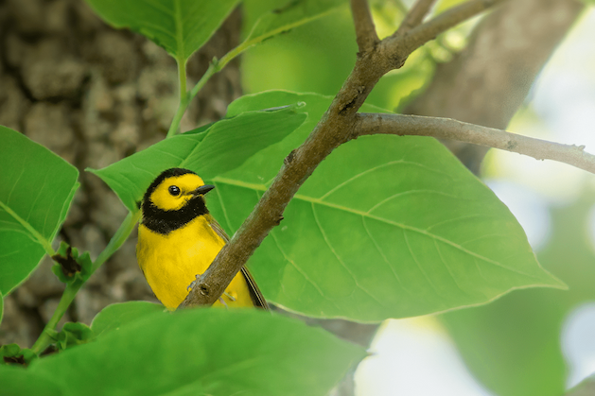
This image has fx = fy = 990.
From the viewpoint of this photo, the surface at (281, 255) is 45.1 cm away.
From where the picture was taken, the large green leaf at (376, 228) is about 44.4 cm away.
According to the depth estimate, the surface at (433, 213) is 43.7 cm from the camera.
